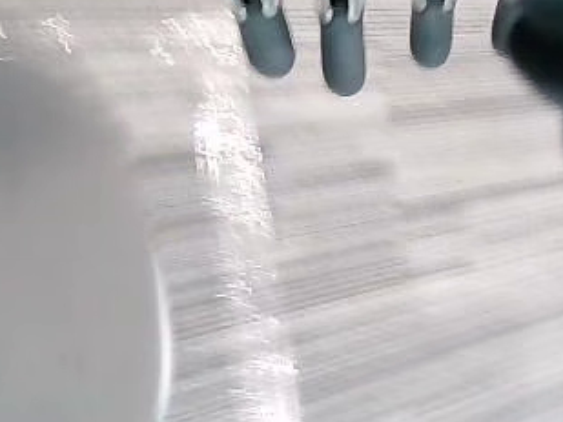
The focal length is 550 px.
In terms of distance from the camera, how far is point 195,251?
0.58m

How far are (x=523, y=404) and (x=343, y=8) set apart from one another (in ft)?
2.41

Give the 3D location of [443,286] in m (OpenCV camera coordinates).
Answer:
(0.205, 0.094, 0.678)

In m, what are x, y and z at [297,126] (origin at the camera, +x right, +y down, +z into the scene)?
(0.019, -0.095, 0.603)

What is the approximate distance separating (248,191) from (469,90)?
0.32 metres

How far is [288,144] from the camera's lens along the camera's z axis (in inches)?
23.68

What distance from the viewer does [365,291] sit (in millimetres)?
642

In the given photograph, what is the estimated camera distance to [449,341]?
2.247 feet

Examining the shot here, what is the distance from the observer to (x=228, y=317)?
0.59 metres

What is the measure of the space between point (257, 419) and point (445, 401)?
0.796 ft

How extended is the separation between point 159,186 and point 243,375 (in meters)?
0.21

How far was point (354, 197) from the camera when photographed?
24.82 inches

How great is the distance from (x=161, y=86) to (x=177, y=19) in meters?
0.07

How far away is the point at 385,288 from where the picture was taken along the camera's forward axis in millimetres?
651

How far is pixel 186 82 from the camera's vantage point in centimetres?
56.3

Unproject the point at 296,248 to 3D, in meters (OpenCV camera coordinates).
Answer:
(0.018, 0.039, 0.612)

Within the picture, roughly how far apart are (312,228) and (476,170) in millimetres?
239

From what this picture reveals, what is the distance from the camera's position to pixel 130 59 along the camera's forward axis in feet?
1.79
